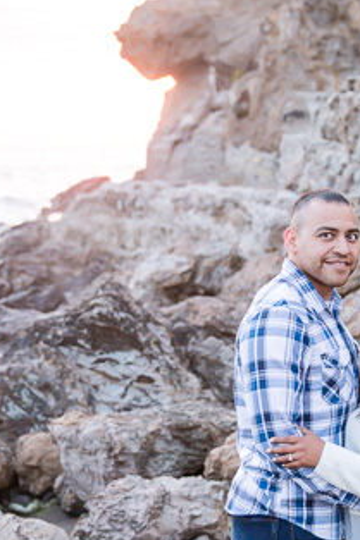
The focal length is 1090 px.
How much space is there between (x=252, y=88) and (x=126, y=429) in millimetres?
15297

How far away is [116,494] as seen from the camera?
6110mm

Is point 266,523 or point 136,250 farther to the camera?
point 136,250

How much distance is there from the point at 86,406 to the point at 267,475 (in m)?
5.55

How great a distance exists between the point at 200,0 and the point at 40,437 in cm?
2866

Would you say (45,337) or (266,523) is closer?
(266,523)

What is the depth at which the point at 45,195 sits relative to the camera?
58439 millimetres

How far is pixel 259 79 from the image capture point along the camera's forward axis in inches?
852

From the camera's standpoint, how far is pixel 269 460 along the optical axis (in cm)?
297

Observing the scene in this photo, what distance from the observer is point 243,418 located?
3.04 m

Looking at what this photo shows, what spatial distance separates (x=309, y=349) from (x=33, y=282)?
554 inches

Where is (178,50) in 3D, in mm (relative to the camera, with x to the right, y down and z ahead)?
(-32, -6846, 35094)

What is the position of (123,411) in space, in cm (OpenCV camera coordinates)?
(-44, 109, 830)

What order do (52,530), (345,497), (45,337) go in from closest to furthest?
1. (345,497)
2. (52,530)
3. (45,337)

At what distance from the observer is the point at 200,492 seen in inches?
238

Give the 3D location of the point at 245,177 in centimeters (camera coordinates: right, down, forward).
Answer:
(121, -169, 2029)

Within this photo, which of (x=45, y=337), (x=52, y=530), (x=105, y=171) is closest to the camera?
(x=52, y=530)

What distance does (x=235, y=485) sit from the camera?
10.2ft

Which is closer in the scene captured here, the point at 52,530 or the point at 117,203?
the point at 52,530

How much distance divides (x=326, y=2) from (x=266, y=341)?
20.6 meters

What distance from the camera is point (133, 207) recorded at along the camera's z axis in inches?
740

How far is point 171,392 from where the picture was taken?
8568mm

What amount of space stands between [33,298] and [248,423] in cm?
1258
